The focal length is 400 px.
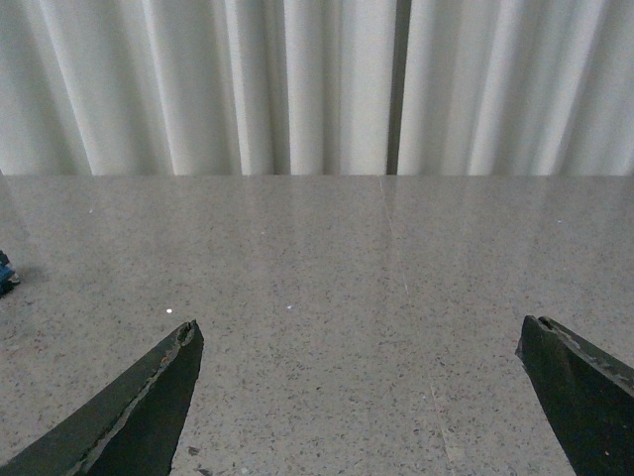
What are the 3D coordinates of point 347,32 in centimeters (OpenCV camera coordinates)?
(4.4, -31.0, 57.8)

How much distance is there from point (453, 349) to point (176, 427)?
26.7 centimetres

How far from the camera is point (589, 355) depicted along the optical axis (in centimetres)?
8.0

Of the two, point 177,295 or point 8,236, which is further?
point 8,236

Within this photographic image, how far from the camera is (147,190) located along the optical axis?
0.594m

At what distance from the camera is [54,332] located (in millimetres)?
331

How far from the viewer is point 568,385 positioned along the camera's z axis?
8.3 cm

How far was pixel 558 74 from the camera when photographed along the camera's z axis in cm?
59.6

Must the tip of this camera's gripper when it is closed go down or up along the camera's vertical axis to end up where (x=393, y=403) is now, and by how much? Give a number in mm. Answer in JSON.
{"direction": "down", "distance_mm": 87}

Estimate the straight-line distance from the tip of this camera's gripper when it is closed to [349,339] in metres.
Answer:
0.229

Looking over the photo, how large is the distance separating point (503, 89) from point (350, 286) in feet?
1.414

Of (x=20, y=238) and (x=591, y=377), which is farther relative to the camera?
(x=20, y=238)

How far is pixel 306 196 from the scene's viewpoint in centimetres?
57.0

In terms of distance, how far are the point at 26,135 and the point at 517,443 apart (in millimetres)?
788

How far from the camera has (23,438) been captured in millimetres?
248

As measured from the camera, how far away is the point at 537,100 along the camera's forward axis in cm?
62.4

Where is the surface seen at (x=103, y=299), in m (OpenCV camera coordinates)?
(-0.201, 0.054, 0.369)

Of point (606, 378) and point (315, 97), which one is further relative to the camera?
point (315, 97)

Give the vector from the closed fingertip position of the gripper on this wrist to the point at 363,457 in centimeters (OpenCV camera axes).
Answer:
(1.9, 10.6, 13.4)

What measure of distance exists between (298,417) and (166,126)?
530mm

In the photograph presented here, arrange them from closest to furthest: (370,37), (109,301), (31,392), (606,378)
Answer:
(606,378) < (31,392) < (109,301) < (370,37)

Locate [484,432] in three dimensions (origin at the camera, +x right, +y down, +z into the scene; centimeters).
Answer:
(10.6, 12.1, 24.8)

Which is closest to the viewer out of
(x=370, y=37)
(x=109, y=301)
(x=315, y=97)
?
(x=109, y=301)

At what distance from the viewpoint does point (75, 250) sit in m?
0.449

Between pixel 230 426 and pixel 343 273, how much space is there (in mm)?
193

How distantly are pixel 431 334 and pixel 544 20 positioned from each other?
521 mm

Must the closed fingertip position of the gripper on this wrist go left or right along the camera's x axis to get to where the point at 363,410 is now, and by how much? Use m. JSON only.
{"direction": "right", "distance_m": 0.023}
